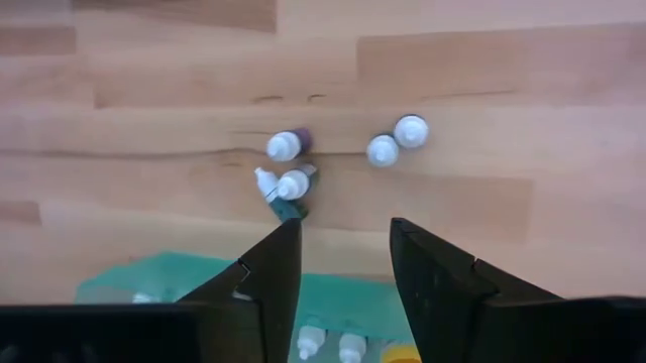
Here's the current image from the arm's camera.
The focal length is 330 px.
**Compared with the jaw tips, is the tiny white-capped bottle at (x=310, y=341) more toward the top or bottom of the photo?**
bottom

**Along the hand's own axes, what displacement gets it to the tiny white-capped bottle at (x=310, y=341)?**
0.7 in to the left; 4.7 in down; 2.7 in forward

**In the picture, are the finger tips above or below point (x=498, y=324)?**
above

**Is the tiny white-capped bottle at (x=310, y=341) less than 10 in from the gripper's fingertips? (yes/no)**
yes

